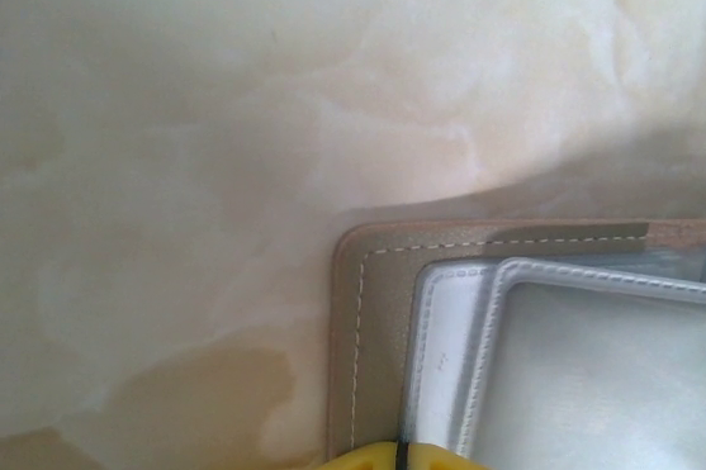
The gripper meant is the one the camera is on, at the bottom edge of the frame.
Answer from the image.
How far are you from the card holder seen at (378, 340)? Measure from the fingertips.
roughly 2.9 cm
